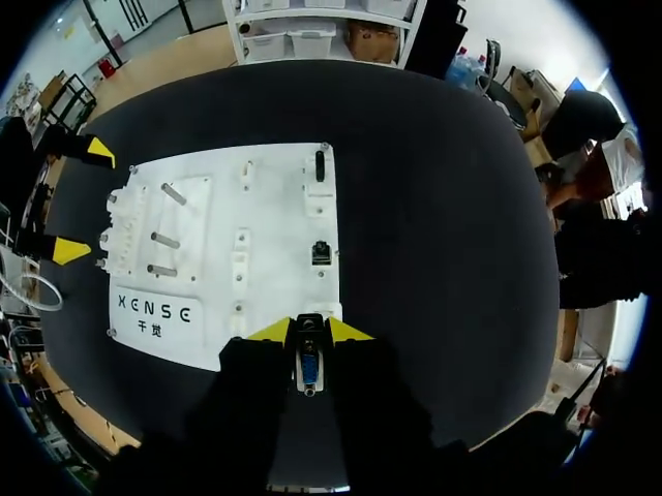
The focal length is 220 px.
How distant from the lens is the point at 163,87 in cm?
28.4

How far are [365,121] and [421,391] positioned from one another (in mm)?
342

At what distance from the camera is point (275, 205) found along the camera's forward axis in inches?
8.65

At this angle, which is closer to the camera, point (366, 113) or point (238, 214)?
point (238, 214)

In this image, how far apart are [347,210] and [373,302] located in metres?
0.10

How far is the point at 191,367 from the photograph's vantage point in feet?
0.58

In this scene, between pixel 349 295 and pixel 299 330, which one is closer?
pixel 299 330

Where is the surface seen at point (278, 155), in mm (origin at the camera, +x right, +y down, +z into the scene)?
(-46, -99, 235)

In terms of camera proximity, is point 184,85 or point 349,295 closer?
point 349,295

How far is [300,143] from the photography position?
9.45 inches

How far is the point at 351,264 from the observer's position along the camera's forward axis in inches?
8.38

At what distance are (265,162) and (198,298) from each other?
16.4 cm

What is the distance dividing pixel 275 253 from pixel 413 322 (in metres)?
0.16

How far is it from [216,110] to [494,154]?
0.46 m

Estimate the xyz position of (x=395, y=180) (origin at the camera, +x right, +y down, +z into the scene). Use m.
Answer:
(0.090, -0.072, 0.238)

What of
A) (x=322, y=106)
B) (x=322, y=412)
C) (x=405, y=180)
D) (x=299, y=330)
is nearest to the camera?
(x=299, y=330)

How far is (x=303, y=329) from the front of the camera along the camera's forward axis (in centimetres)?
10.2

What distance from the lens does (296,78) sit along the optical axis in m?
0.28

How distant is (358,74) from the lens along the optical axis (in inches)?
11.42

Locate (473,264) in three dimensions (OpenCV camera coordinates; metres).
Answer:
(0.187, 0.027, 0.216)

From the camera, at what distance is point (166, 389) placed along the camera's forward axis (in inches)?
6.57

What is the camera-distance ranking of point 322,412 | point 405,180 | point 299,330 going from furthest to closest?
point 405,180 > point 322,412 > point 299,330

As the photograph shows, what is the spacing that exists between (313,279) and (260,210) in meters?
0.09
